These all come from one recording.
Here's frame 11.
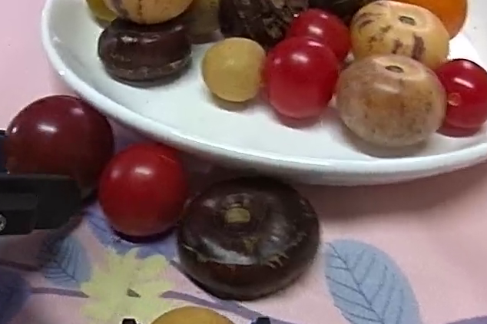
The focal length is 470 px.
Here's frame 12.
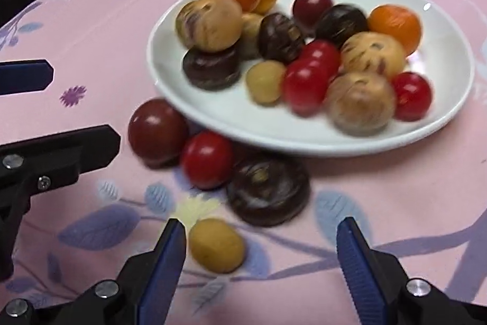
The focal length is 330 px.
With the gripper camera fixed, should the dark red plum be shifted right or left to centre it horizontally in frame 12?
Right.

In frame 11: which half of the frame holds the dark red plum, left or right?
Left.

